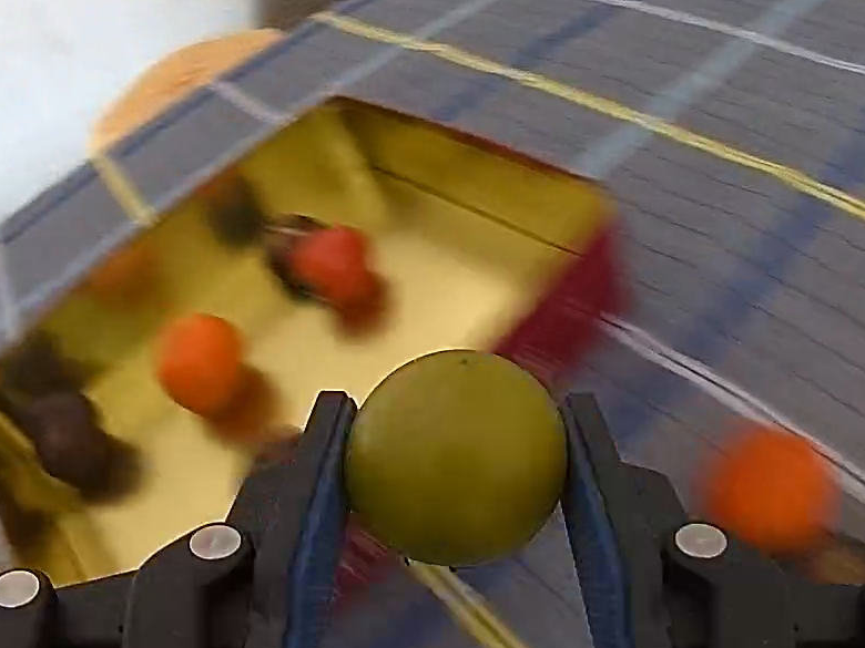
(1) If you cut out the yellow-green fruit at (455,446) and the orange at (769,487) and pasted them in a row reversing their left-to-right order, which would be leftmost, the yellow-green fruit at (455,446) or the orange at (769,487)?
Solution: the orange
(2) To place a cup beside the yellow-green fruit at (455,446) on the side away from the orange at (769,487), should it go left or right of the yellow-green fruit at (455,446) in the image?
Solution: left
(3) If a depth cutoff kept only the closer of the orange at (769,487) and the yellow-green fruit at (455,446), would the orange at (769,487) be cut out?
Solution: yes
